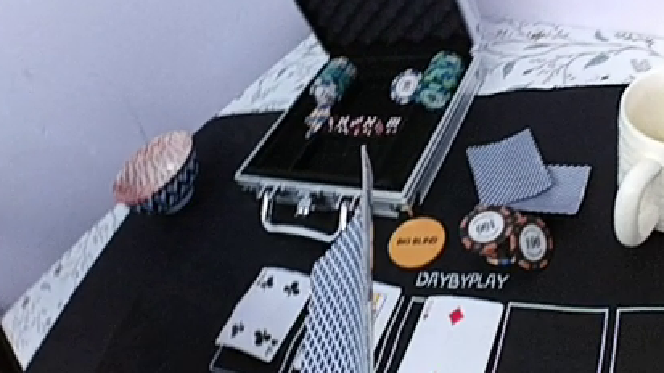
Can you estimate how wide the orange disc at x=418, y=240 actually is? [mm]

46mm wide.

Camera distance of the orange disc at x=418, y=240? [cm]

44.1cm.

